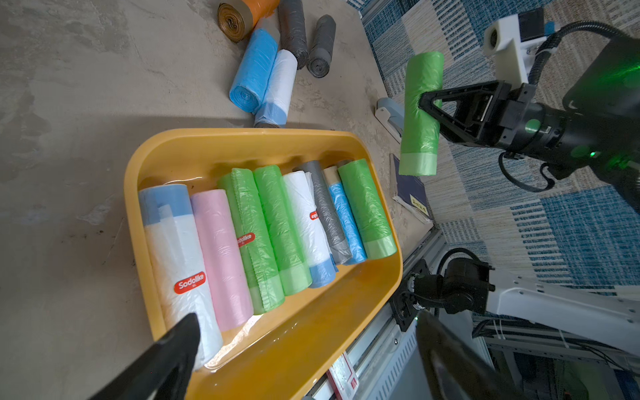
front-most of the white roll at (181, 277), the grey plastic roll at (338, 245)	The white roll.
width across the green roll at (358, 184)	46 mm.
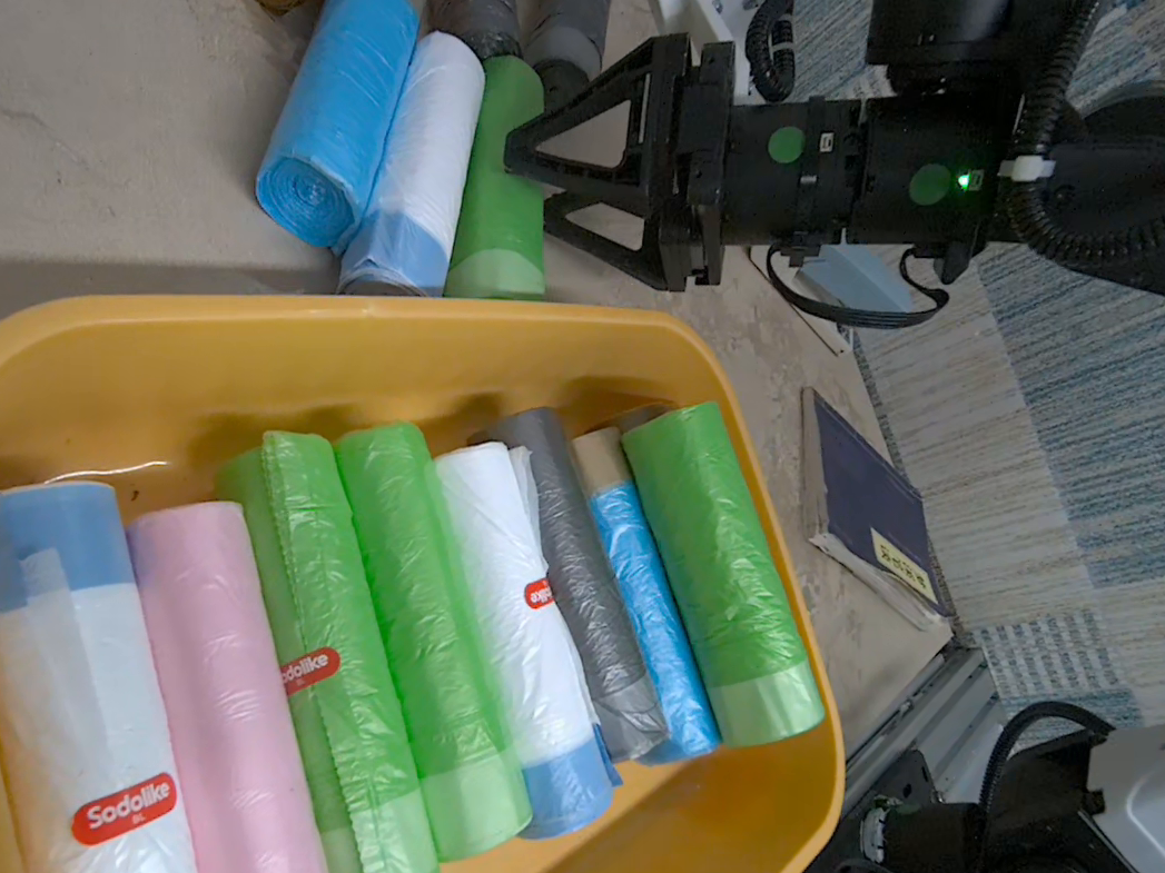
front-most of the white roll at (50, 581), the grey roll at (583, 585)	The white roll.
